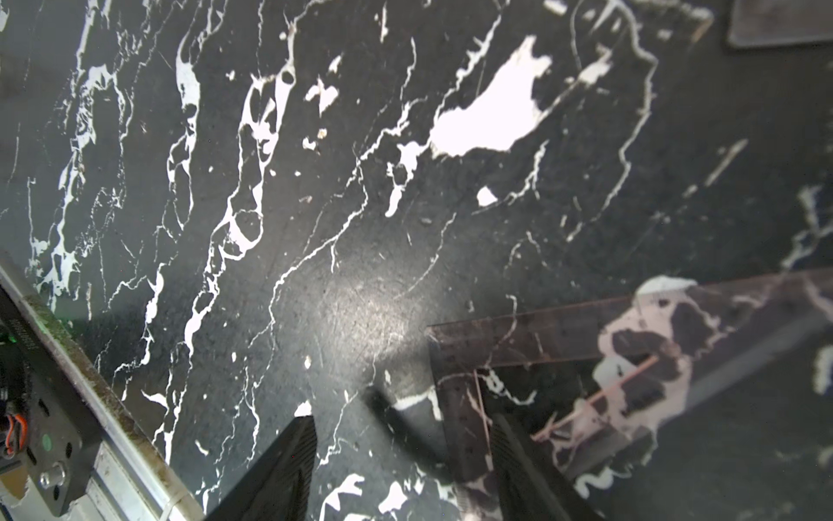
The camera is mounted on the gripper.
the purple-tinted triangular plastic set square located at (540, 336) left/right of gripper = Right.
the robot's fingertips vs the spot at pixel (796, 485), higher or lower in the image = Higher.
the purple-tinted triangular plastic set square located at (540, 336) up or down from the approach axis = Up.
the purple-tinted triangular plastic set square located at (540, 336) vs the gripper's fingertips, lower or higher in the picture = Higher.
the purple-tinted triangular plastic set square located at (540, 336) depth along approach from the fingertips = 0.4in.
